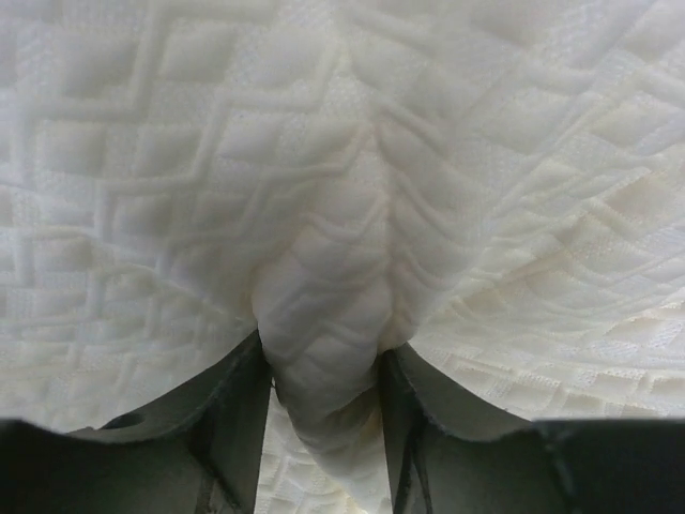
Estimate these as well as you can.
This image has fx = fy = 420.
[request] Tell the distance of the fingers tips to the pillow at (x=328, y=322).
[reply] roughly 3.4 centimetres
